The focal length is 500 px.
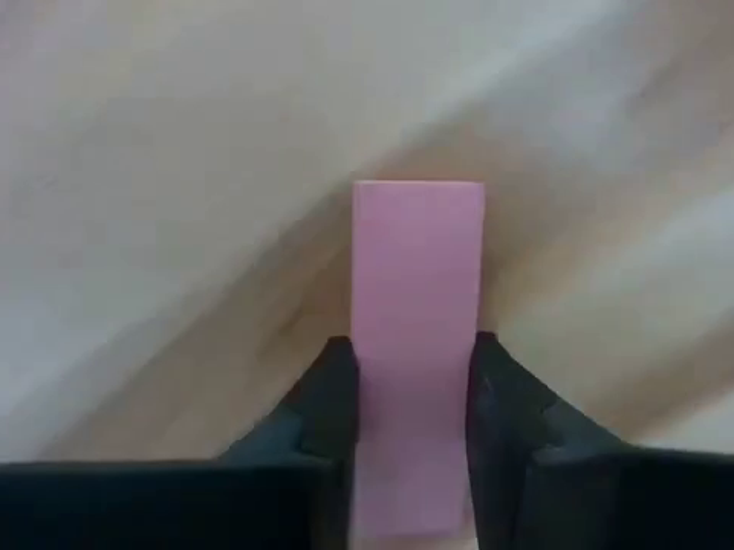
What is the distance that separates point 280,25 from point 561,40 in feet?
0.176

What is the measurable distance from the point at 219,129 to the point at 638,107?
82mm

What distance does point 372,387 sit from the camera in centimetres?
9.7

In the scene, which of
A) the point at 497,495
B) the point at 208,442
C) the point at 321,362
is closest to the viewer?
the point at 497,495

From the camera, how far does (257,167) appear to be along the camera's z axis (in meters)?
0.101

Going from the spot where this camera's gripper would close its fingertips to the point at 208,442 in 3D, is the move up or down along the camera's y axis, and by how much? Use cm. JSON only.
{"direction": "down", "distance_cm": 1.9}

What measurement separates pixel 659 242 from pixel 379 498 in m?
0.078

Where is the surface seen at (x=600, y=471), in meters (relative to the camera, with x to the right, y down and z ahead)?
(0.021, 0.017, 0.044)

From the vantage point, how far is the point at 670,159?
9.9 cm

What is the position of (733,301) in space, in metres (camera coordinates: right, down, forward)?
(0.077, 0.006, 0.105)

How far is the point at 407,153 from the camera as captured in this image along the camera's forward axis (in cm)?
10.0

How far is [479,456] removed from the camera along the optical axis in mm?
70

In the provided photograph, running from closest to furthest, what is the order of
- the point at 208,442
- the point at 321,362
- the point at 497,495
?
the point at 497,495
the point at 321,362
the point at 208,442

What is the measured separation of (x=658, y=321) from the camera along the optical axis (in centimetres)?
10.6

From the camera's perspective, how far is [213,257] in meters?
0.105

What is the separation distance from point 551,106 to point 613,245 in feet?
0.102

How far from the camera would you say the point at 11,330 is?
109mm

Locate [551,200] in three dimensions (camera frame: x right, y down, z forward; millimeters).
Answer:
(37, -15, 101)

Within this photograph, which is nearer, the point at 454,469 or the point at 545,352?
the point at 454,469

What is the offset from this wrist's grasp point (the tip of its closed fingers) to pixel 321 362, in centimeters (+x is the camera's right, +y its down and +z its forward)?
(-1.6, -0.4, -2.0)

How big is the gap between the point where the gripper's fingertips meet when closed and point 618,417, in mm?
50

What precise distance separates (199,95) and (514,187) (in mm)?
66

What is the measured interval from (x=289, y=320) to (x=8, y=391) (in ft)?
0.229

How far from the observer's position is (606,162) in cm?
9.9

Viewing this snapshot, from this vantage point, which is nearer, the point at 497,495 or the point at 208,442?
the point at 497,495

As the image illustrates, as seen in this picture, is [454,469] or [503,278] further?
[503,278]

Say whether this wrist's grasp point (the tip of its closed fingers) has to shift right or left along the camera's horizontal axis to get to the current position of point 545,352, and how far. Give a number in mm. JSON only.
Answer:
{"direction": "right", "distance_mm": 31}
